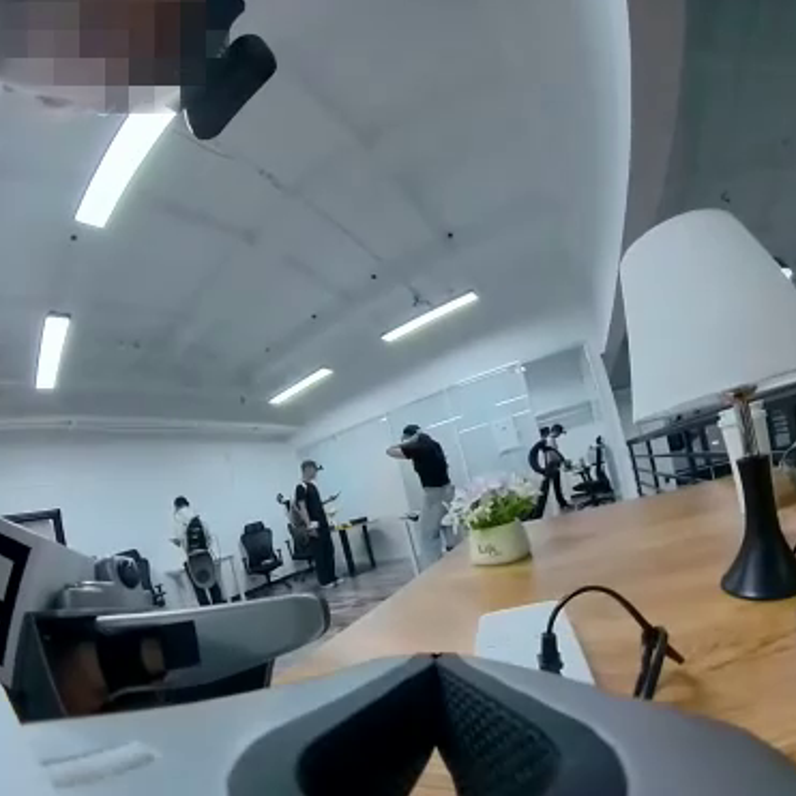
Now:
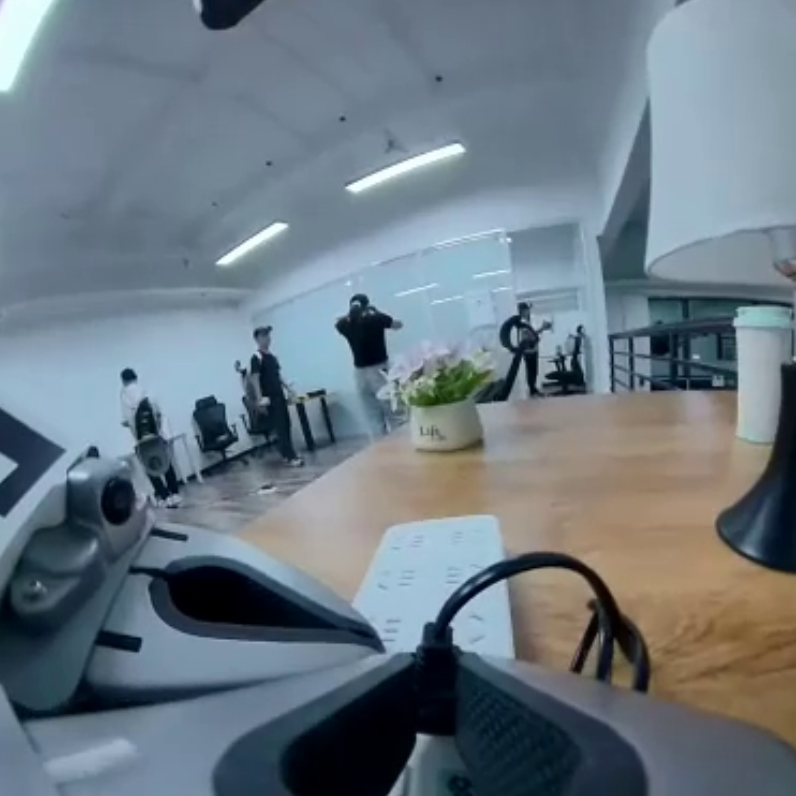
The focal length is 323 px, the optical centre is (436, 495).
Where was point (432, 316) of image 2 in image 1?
[461, 444]
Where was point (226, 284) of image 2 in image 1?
[276, 421]
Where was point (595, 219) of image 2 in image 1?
[596, 340]
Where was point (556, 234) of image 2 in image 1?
[565, 359]
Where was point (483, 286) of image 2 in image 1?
[505, 413]
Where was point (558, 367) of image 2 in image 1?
[584, 479]
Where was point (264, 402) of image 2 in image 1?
[314, 525]
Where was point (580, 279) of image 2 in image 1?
[592, 394]
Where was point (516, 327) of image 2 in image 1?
[542, 451]
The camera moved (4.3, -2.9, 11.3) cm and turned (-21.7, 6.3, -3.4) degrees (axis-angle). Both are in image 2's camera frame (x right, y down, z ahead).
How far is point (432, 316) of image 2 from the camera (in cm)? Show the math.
Same point in image 1: (461, 444)
Lens distortion: too large to triangulate
Depth ≈ 370.6 cm
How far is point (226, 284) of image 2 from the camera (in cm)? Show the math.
Same point in image 1: (276, 421)
Lens distortion: too large to triangulate
Depth ≈ 380.2 cm
